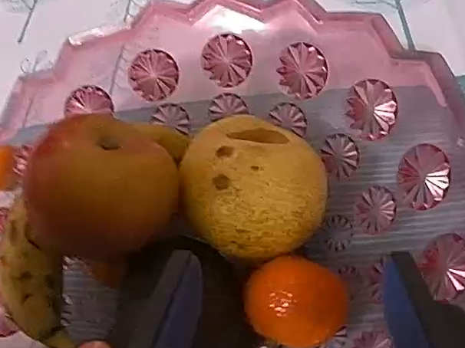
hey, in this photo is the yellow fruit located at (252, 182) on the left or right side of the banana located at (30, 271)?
right

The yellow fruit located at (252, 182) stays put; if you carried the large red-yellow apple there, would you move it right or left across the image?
right

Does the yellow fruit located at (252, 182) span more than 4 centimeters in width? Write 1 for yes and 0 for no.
1

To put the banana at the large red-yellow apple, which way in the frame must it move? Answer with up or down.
up

